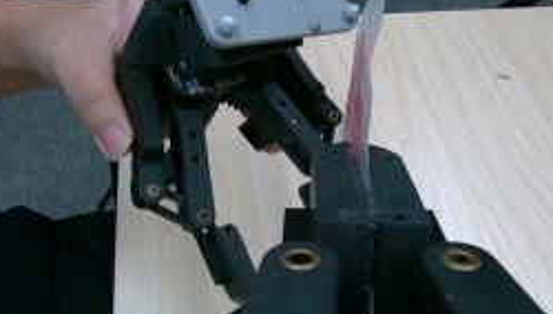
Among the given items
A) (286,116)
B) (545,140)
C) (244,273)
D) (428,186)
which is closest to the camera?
(244,273)

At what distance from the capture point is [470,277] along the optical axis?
2.63 inches

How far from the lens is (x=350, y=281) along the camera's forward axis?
82 millimetres

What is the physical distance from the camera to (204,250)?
0.672ft

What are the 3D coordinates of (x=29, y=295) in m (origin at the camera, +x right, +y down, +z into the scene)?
(-0.195, 0.110, 0.395)

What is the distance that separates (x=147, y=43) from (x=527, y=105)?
400 millimetres

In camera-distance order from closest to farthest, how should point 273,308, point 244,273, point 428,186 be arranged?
point 273,308 < point 244,273 < point 428,186

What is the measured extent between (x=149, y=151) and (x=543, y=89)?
1.416 feet

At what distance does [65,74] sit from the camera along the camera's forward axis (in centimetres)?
22.2

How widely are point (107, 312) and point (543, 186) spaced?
1.250 feet

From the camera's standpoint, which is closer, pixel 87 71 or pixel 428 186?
pixel 87 71

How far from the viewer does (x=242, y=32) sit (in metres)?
0.17

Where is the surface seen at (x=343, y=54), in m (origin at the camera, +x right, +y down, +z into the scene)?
(0.070, -0.106, 0.492)

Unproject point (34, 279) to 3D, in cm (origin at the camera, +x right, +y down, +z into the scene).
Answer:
(-19.5, 9.9, 40.3)

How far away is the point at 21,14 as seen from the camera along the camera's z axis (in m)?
0.26

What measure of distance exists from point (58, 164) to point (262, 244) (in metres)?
0.92

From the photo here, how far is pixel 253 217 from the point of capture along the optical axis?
376 mm

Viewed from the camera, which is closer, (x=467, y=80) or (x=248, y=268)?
(x=248, y=268)

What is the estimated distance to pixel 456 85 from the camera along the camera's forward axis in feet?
1.54

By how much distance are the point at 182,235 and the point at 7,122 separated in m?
1.02

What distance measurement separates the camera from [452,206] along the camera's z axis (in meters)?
0.39

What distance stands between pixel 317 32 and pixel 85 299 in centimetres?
32.3
